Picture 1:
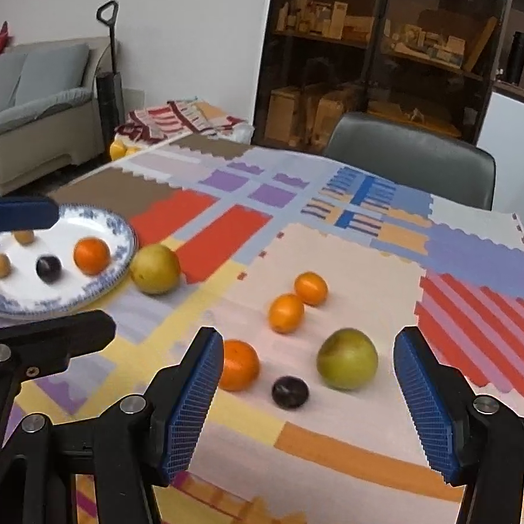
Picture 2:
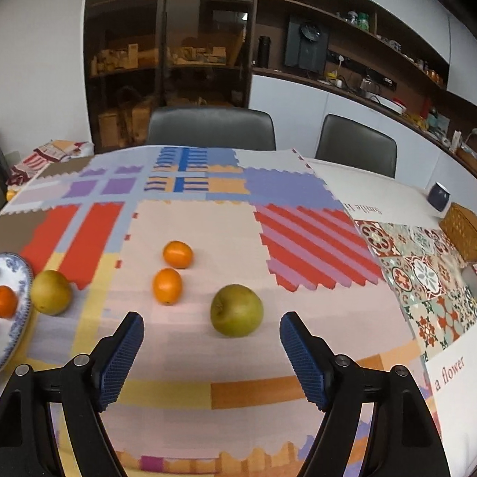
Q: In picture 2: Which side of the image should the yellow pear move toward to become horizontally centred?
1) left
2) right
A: 2)
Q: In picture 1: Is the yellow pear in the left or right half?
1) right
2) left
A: 2)
